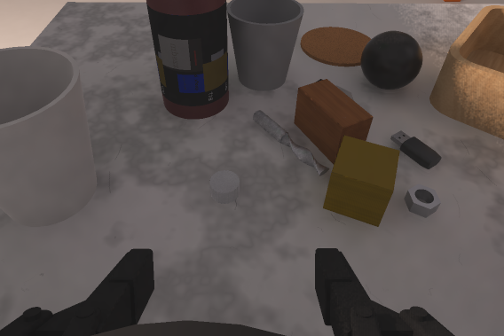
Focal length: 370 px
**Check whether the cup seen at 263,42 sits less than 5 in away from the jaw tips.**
No

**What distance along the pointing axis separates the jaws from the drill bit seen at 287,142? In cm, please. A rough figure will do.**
16 cm

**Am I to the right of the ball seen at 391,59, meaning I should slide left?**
No

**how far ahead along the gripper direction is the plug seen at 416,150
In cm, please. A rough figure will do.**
15 cm

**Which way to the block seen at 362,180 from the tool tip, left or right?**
Right

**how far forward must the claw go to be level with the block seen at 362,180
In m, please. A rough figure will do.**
0.09 m

